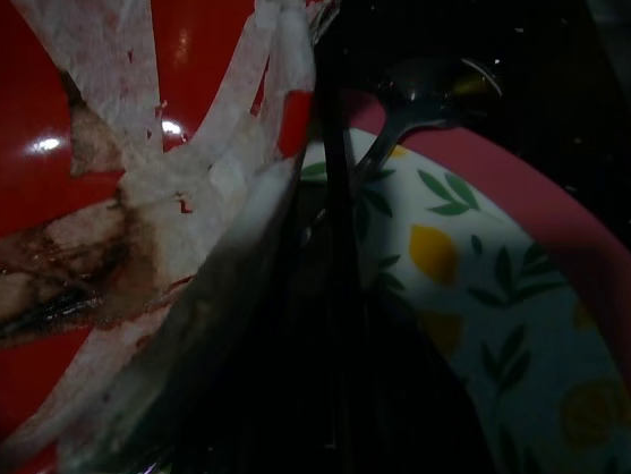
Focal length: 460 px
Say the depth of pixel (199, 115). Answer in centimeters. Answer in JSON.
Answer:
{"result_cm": 12.1}
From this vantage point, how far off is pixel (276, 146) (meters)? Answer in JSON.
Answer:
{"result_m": 0.062}
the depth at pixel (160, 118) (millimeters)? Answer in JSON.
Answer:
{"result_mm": 124}
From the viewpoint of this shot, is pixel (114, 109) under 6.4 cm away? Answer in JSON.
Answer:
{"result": false}
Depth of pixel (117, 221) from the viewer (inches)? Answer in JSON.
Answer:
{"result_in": 4.8}
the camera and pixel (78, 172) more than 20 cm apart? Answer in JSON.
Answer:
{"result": false}
